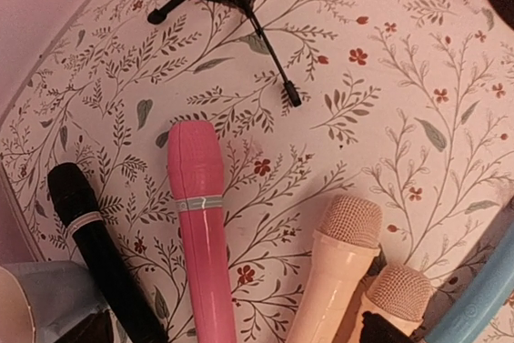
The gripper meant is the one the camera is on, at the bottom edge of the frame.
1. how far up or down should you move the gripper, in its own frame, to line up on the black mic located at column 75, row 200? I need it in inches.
It's 1.9 inches down.
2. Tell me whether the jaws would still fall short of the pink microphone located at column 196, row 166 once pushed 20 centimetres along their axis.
nope
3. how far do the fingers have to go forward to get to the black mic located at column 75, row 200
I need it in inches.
6.8 inches along the approach axis.
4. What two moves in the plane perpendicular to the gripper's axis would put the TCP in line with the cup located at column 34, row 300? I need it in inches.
The gripper should go 6.0 inches left and 3.1 inches down.
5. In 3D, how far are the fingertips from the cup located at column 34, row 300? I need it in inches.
I'd put it at 7.2 inches.
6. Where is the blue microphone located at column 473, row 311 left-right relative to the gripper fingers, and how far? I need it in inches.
6.8 inches right.
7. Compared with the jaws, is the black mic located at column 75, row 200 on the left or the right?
The answer is left.
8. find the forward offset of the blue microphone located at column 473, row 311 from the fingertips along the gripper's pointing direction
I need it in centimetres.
Approximately 4.4 centimetres.
